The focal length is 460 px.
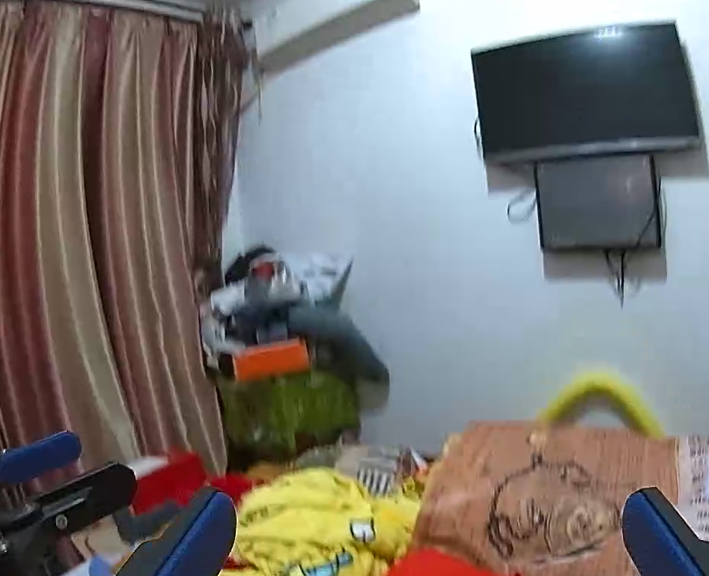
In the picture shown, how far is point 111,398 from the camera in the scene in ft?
5.291

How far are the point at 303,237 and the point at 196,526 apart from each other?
81.30 inches

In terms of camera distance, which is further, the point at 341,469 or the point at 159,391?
the point at 159,391

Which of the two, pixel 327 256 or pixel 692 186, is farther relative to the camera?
pixel 327 256

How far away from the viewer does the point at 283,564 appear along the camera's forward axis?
0.586 m

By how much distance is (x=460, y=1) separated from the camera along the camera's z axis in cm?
154.7

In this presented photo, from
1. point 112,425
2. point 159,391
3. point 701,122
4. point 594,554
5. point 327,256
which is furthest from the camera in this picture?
point 327,256

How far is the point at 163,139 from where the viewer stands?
1.952 meters

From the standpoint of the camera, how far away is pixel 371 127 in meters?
1.851

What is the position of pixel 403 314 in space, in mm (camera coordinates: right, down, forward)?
(193, 107, 1830)

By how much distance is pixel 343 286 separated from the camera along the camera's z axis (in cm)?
200.1

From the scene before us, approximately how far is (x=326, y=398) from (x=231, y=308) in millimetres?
580

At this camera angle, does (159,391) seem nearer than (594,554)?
No

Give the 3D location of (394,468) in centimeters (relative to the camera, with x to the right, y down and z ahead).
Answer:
(9.6, 45.3, 109.8)

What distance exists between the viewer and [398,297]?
1834 mm

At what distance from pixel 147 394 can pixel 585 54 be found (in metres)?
2.044

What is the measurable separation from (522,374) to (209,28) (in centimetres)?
226.1

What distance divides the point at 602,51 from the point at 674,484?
4.246ft

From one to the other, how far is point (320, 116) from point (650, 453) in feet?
6.135

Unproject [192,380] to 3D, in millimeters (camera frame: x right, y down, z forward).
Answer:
(-691, 364, 1828)

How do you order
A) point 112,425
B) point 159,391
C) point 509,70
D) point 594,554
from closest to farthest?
point 594,554, point 509,70, point 112,425, point 159,391

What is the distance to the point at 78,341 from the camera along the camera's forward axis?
1.545m

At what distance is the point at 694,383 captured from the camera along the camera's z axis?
1.157m
